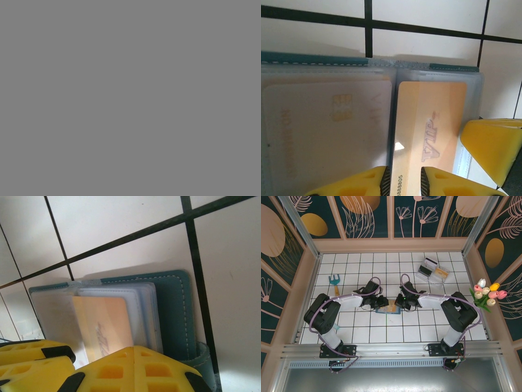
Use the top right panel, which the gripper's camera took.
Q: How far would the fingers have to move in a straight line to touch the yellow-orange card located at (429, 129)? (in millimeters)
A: 31
